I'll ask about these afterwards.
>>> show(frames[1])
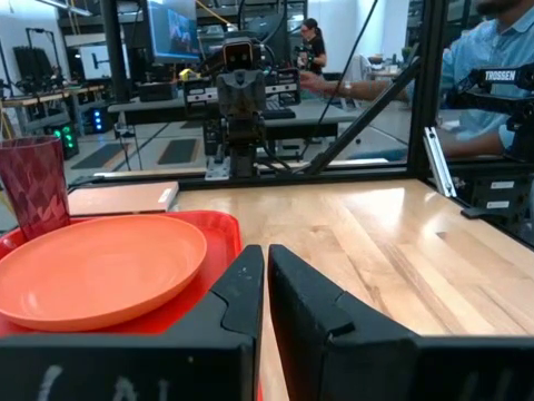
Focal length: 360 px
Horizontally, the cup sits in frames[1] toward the left.
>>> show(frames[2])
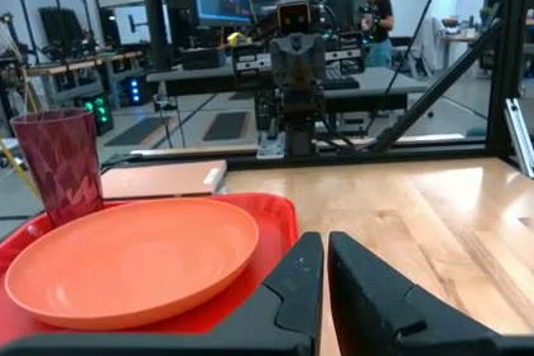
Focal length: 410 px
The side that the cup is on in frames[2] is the left.
